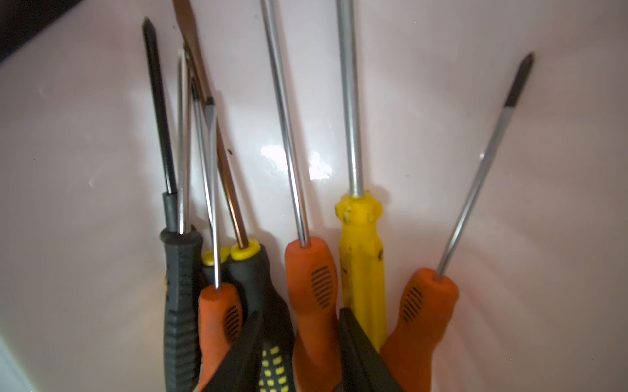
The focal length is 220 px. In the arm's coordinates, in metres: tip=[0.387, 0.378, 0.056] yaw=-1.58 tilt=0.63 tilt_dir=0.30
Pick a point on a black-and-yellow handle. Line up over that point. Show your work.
Black-and-yellow handle: pixel (258, 271)
Going straight down, the gripper lands at: (307, 320)
Offset right in the picture ≈ -0.022 m
Offset up in the picture ≈ 0.018 m
Picture right, in the arm's axes = (cos(yaw), sin(yaw)) = (cos(-1.58), sin(-1.58)) = (-0.009, -1.000)
Picture up, in the arm's axes = (-sin(yaw), cos(yaw)) = (1.000, -0.009)
Move = offset right × picture right + offset up × picture up = -0.022 × (-0.009, -1.000) + 0.018 × (1.000, -0.009) = (0.018, 0.022) m
Target = tip + move = (0.387, 0.378) + (0.018, 0.022) = (0.405, 0.400) m
Distance to move = √(0.018² + 0.022²) = 0.028 m
Already lined up (within 0.02 m)? 0.028 ≥ 0.02, so no
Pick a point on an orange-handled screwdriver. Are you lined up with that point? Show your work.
Orange-handled screwdriver: pixel (312, 271)
Going straight down, the gripper lands at: (307, 320)
Offset right in the picture ≈ 0.003 m
Offset up in the picture ≈ 0.020 m
Picture right, in the arm's axes = (cos(yaw), sin(yaw)) = (cos(-1.58), sin(-1.58)) = (-0.009, -1.000)
Picture up, in the arm's axes = (-sin(yaw), cos(yaw)) = (1.000, -0.009)
Move = offset right × picture right + offset up × picture up = 0.003 × (-0.009, -1.000) + 0.020 × (1.000, -0.009) = (0.020, -0.003) m
Target = tip + move = (0.387, 0.378) + (0.020, -0.003) = (0.407, 0.375) m
Distance to move = √(0.020² + (-0.003)²) = 0.02022 m
Lined up (within 0.02 m)? 0.02022 ≥ 0.02, so no
